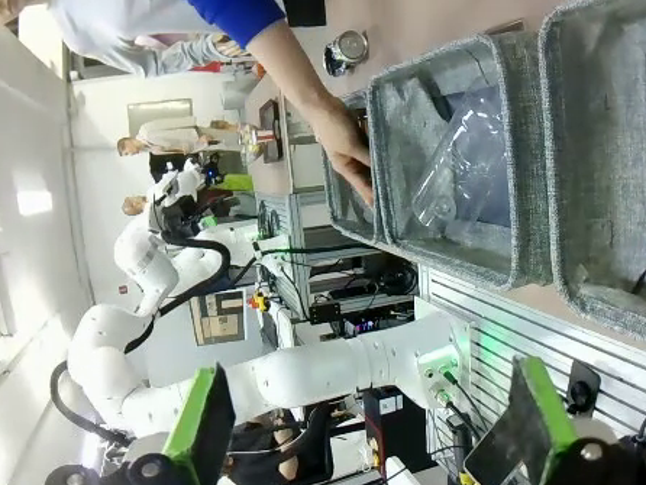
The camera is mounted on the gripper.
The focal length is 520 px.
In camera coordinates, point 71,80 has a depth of 5058mm.
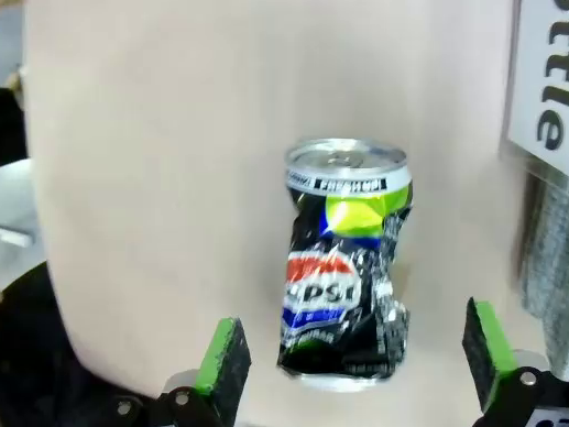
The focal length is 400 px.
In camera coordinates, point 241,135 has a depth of 208mm.
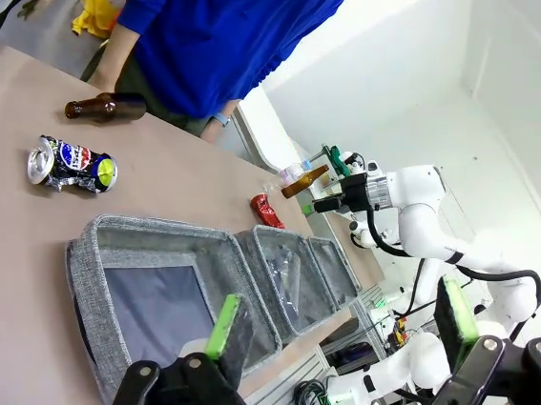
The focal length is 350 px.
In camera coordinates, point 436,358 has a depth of 837mm.
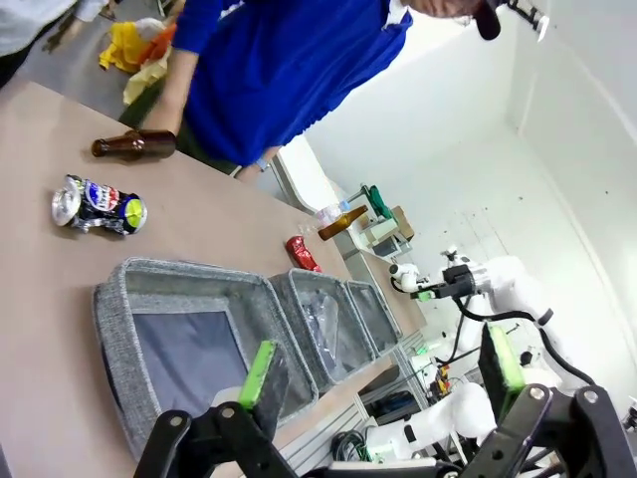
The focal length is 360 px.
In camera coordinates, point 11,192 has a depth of 302mm.
